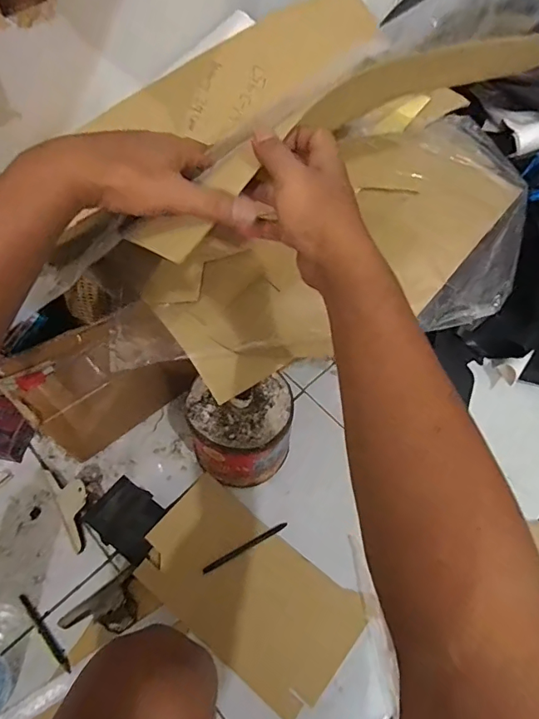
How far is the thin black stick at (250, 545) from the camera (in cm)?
68.8
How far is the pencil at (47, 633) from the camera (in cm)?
62.8
